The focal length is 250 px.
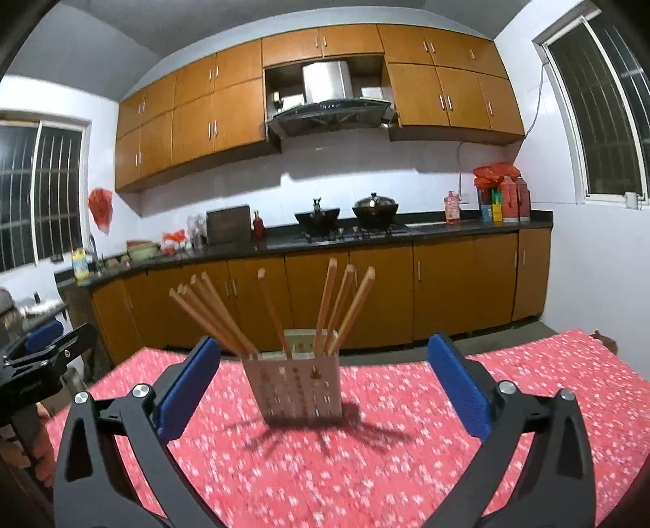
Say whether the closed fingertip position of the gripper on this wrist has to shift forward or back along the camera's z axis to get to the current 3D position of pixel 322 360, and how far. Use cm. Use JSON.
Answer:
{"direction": "forward", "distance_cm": 17.3}

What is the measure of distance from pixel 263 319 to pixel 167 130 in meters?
1.755

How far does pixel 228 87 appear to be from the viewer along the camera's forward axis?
1.480 metres

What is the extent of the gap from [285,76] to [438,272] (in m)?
1.896

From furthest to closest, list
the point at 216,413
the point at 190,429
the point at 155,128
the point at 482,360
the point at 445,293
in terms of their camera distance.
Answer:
the point at 155,128, the point at 445,293, the point at 482,360, the point at 216,413, the point at 190,429

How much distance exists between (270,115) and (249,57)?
593 millimetres

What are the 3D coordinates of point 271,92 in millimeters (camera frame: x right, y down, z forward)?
(-427, -1369, 1636)

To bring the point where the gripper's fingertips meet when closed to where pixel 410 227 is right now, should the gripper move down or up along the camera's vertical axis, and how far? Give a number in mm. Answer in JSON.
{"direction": "up", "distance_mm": 294}

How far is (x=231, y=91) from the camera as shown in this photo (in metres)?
1.487

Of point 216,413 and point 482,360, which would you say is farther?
point 482,360

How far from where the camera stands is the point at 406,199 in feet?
6.299

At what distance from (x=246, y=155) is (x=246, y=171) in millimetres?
171

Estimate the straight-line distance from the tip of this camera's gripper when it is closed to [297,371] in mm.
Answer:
212

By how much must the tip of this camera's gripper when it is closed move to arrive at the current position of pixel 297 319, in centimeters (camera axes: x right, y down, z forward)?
(-17.1, 31.9, 144.7)

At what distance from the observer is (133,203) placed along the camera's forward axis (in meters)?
2.033

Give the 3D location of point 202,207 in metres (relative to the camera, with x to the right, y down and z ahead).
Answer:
(-1.124, -0.518, 2.080)

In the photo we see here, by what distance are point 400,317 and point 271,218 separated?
1.285 m

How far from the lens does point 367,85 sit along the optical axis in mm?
1751

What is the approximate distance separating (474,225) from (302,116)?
1.399 metres

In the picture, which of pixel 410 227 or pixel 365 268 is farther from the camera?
pixel 410 227

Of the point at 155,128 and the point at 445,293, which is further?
the point at 155,128

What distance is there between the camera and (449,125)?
143.0cm

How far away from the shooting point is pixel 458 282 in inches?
56.73

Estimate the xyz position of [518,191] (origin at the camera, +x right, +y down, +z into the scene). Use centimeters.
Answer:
(150.8, -56.4, 146.2)

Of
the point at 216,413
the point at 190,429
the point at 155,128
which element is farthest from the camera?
the point at 155,128

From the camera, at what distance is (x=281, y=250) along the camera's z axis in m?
1.491

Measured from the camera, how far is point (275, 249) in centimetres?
149.4
